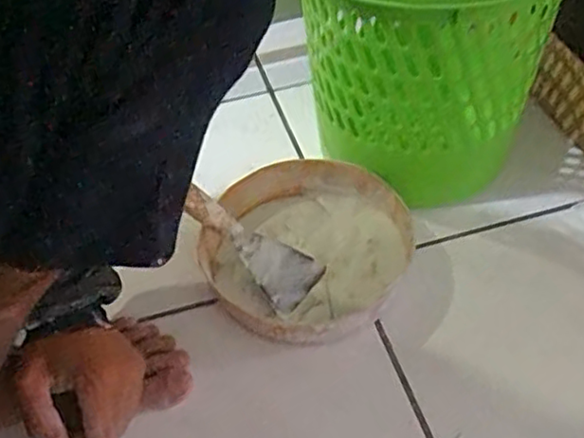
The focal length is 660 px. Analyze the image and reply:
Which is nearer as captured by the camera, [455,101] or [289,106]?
[455,101]

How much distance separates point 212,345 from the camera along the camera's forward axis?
589 mm

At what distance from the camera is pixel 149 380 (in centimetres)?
54.1

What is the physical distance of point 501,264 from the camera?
0.639m

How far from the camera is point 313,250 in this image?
2.179 feet

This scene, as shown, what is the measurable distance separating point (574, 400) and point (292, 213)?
0.308 m

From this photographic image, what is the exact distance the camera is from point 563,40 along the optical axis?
0.684 meters

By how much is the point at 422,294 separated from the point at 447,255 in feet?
0.160

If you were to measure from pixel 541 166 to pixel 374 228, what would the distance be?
202 mm

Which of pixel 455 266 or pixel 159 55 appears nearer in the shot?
pixel 159 55

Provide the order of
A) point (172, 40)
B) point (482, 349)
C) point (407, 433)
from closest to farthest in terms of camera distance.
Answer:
point (172, 40) < point (407, 433) < point (482, 349)

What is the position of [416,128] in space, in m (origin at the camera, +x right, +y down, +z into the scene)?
(0.113, -0.082, 0.607)

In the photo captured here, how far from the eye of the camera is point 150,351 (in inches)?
22.22

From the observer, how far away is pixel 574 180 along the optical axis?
2.262ft

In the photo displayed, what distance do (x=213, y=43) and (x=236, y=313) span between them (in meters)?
0.300

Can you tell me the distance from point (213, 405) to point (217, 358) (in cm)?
4.2

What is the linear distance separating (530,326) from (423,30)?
0.919 feet

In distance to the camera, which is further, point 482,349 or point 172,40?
point 482,349

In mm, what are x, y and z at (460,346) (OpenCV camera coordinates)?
(149, 113, 590)

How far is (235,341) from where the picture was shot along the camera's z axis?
1.937 ft

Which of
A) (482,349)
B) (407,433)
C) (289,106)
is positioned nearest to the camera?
(407,433)

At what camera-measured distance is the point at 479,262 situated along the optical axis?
2.088ft

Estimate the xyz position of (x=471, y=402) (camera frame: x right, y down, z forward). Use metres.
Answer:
(0.149, 0.152, 0.554)
